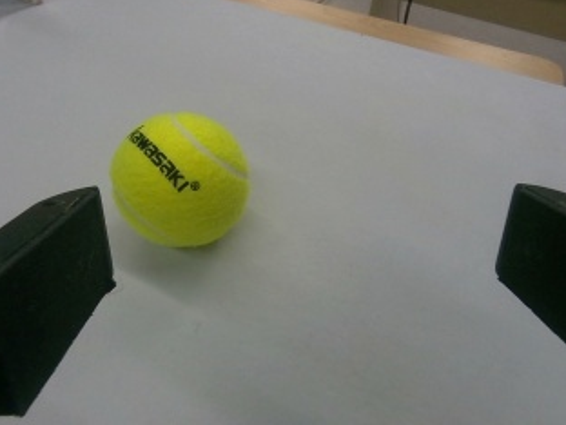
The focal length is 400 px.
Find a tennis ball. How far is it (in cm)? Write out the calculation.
Location: (178, 166)
Endpoints: (111, 179), (247, 179)
Span in the image = 247 - 111 = 136 px
Physical span ≈ 6.1 cm
Depth = focal length * physical span / span in the image = 400 * 6.1 / 136 = 17.9 cm
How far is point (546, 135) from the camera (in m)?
0.288
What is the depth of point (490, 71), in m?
0.348
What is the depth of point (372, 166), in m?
0.259
